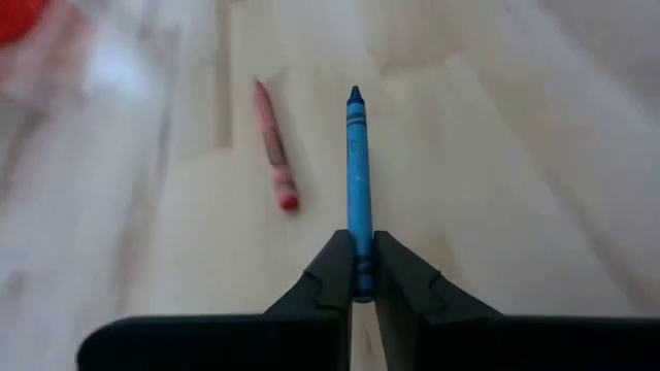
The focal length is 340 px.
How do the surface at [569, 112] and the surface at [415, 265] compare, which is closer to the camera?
surface at [415, 265]

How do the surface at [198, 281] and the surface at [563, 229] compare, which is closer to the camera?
surface at [563, 229]

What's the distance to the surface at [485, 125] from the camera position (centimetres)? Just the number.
14.7

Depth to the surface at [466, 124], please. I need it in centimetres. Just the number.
14.9

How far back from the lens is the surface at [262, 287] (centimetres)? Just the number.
13.6

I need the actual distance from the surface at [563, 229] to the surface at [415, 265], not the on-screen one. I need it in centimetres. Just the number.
7.2

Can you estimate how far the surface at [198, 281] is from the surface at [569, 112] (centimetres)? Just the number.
17.4

